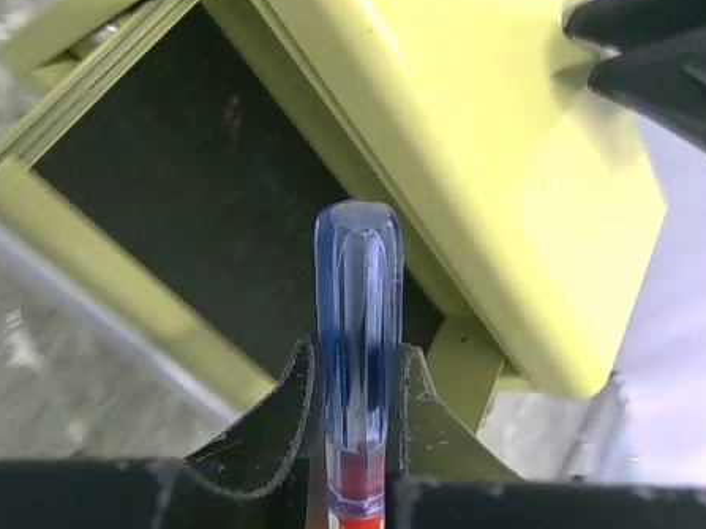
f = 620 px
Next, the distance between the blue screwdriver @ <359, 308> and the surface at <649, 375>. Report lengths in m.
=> ~0.818 m
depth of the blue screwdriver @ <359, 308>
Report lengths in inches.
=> ~4.7 in
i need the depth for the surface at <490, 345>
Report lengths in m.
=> ~0.343 m
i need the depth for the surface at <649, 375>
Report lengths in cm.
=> ~81.5 cm
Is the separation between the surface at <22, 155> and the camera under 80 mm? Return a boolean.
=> false
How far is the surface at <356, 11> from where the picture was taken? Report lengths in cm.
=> ~18.8 cm
